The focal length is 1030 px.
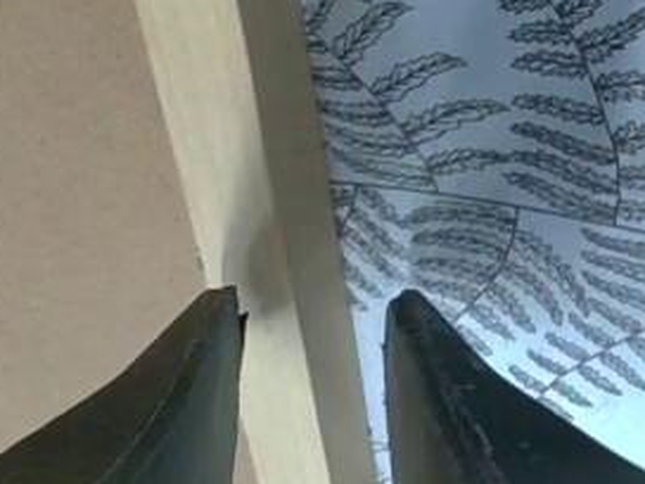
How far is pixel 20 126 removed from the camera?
6.57 inches

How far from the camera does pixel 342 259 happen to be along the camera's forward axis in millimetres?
161

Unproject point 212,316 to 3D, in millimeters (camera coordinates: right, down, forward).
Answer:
(-14, 9, 127)

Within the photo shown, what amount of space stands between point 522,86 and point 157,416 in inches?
2.47

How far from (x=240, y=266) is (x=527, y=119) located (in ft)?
0.153

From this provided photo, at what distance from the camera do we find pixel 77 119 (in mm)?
160

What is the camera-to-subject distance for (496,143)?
0.135m

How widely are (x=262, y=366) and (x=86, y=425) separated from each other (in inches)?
2.74

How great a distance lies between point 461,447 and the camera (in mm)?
88

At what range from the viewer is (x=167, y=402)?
0.098 meters

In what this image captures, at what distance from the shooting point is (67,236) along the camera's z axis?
0.179m

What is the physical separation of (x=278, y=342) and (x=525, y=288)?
3.8 centimetres

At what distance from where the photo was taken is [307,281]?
0.152m

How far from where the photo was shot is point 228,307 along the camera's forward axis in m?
0.135

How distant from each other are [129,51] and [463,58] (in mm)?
49

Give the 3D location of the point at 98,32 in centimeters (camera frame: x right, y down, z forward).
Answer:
(-3.2, -3.0, 14.6)

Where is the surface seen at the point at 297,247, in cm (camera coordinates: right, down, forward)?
(-0.4, 0.1, 14.8)

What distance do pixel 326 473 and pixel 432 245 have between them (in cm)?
4.6
